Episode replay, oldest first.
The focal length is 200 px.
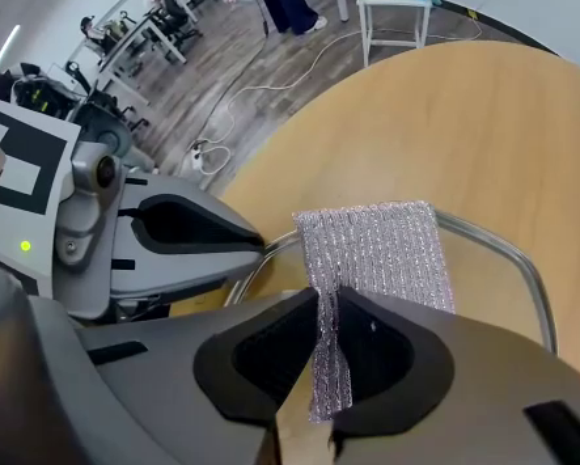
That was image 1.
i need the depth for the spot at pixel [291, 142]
The camera is 18.2 cm from the spot at pixel [291, 142].

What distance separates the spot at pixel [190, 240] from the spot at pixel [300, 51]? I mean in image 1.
About 169.9 cm, straight-line.

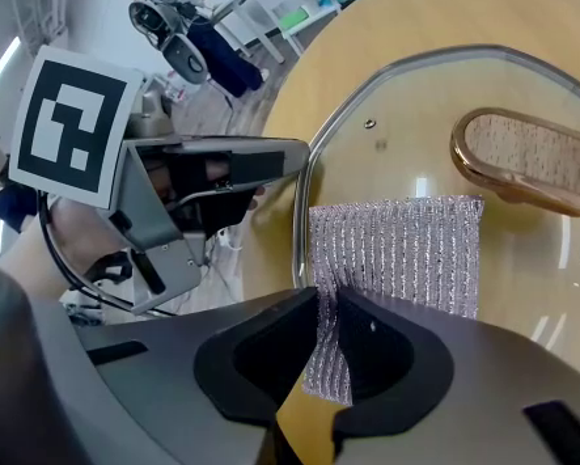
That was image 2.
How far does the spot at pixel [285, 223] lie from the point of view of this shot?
19.5 cm or so.

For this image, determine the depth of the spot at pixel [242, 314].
I'd say 8.4 cm.

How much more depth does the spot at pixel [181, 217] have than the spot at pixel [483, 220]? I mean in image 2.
Around 6.1 cm deeper.

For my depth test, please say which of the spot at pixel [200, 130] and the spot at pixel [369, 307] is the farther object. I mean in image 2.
Farther: the spot at pixel [200, 130]

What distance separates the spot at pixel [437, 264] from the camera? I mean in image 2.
9.4 cm.

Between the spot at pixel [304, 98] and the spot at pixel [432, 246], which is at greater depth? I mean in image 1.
Looks like the spot at pixel [304, 98].

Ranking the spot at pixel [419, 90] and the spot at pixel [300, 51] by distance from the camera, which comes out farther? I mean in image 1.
The spot at pixel [300, 51] is more distant.

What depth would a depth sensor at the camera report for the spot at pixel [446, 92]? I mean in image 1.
About 12.4 cm from the camera.

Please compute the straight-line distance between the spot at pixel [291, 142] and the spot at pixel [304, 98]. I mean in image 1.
About 115.9 cm apart.

